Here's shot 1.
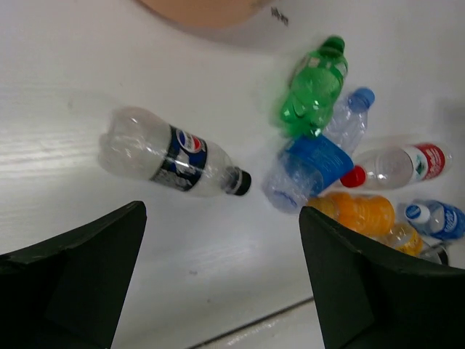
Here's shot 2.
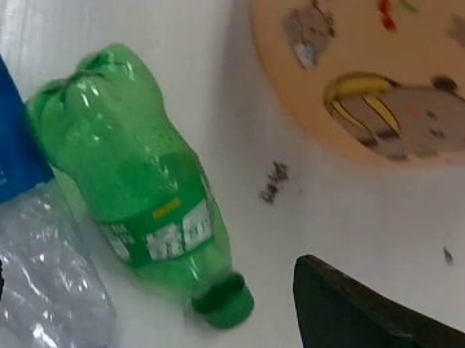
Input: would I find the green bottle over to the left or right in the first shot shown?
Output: Right
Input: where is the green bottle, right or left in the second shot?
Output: Left
